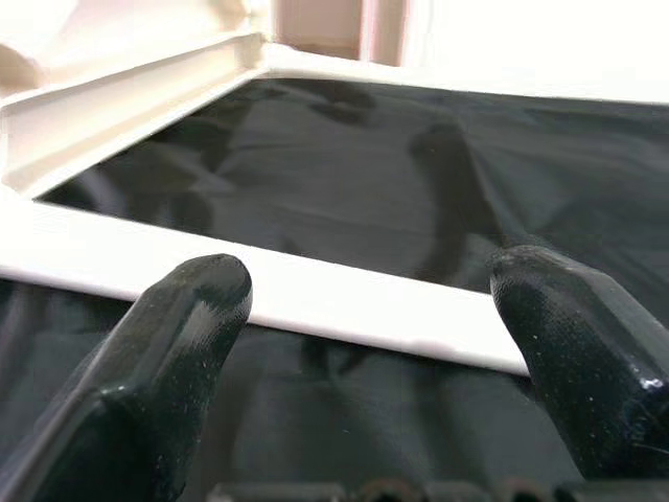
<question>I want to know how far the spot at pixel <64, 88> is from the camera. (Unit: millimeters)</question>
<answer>About 271 millimeters</answer>
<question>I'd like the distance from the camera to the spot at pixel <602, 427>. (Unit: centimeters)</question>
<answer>About 6.5 centimeters</answer>
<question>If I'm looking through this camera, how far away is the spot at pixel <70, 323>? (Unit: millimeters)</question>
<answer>About 187 millimeters</answer>
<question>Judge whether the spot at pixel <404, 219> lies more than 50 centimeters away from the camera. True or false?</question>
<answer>False</answer>
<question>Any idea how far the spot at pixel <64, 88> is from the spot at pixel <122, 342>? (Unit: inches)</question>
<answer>About 11.0 inches</answer>
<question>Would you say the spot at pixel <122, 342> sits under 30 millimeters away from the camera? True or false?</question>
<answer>False</answer>
